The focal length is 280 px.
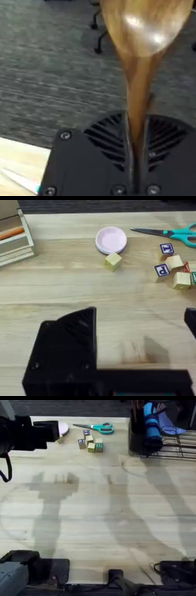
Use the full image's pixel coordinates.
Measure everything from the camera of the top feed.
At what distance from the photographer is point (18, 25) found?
314.2cm

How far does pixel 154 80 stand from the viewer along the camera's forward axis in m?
2.201

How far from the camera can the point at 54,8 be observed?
3.458m

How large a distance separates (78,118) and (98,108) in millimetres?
164

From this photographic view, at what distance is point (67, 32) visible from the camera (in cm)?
294.4

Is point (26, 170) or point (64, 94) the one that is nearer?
point (26, 170)

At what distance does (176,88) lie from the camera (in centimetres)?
211.2

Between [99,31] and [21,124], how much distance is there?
4.656ft

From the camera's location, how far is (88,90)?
2154mm

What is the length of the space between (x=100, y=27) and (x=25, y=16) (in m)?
0.941

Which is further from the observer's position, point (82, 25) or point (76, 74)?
point (82, 25)

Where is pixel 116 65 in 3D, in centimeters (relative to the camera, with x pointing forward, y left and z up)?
(240.3, -16.1, 27.7)

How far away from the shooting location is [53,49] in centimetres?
268.7

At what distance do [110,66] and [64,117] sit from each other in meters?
0.689

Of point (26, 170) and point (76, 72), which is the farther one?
point (76, 72)

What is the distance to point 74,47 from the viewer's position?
268.8 centimetres

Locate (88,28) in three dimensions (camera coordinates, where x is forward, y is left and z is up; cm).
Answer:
(297.8, 10.0, 73.0)
